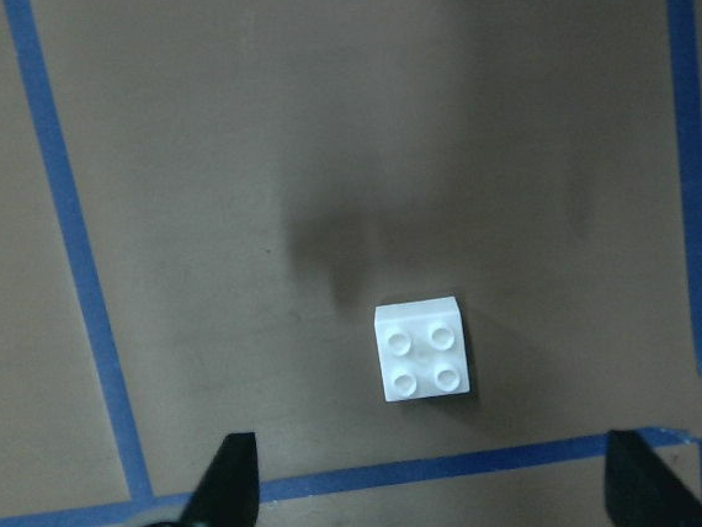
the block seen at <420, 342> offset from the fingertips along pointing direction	0.05 m
